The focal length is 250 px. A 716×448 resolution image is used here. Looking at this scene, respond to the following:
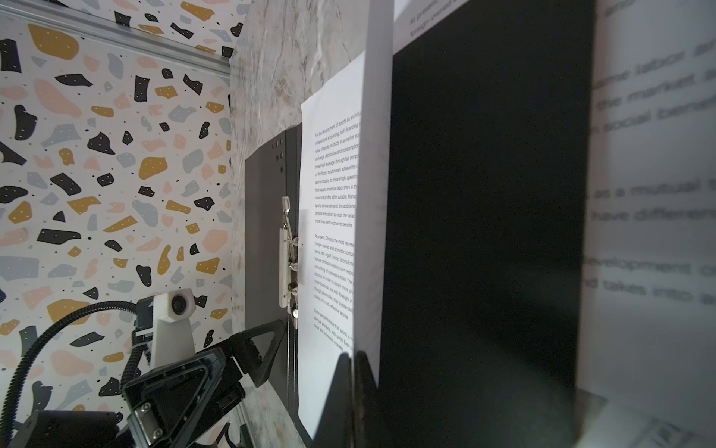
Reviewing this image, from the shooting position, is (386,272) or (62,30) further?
(62,30)

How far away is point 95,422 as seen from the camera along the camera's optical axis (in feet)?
0.771

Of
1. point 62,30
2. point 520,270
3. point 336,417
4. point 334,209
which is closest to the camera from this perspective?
point 336,417

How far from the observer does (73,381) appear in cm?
52.5

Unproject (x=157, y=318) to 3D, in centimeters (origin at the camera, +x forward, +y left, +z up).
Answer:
(26.5, 20.8, -9.6)

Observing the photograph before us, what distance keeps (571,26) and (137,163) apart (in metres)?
0.743

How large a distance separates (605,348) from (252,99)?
490mm

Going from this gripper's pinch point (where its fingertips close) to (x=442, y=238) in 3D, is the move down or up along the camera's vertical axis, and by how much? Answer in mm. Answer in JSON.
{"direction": "up", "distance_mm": 43}

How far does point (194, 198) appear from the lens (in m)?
0.629

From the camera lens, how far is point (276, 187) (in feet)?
0.994

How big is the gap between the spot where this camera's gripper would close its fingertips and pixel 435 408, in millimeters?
62

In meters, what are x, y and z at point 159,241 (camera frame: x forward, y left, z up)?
(0.594, 0.460, -0.044)

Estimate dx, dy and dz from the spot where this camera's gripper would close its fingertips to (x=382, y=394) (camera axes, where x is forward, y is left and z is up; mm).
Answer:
(61, -19, -50)

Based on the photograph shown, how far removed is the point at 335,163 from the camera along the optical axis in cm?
19.3

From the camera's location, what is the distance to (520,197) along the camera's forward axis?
0.091m

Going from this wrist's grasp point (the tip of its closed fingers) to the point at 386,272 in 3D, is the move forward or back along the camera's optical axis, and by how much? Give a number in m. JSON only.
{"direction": "forward", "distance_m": 0.056}

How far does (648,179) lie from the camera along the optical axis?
0.222 ft

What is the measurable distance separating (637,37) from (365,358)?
4.75 inches

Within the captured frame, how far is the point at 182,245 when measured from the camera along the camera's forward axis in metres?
0.619

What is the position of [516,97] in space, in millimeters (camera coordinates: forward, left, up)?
(92, -60, 43)

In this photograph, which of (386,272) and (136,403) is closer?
(386,272)

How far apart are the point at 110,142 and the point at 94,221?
0.163 metres

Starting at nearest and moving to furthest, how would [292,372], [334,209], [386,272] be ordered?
[386,272]
[334,209]
[292,372]

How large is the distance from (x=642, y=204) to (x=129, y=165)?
0.767 metres

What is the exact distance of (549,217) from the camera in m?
0.084

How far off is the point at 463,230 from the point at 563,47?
0.216 ft

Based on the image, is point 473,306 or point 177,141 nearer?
point 473,306
